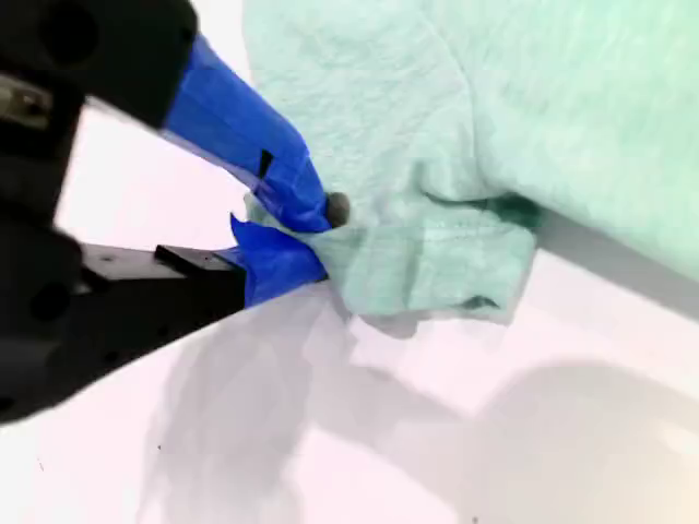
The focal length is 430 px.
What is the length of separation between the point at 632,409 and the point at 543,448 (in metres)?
0.02

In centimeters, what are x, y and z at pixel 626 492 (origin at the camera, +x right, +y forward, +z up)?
(4.5, 7.1, -3.7)

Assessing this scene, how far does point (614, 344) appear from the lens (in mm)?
75

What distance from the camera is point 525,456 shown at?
0.08m

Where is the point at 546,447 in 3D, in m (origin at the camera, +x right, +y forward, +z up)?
(0.037, 0.081, -0.034)

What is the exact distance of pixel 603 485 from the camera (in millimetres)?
73

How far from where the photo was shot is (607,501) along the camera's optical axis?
0.239 feet

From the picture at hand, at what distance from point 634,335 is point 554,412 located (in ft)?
0.07

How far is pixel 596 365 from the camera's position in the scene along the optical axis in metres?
0.08

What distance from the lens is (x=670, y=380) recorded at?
7.0 centimetres

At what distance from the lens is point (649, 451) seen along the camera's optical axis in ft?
0.23

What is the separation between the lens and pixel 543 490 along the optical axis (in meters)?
0.08

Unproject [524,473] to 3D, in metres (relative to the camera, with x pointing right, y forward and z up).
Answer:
(0.033, 0.083, -0.040)

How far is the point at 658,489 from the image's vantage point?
6.8 centimetres
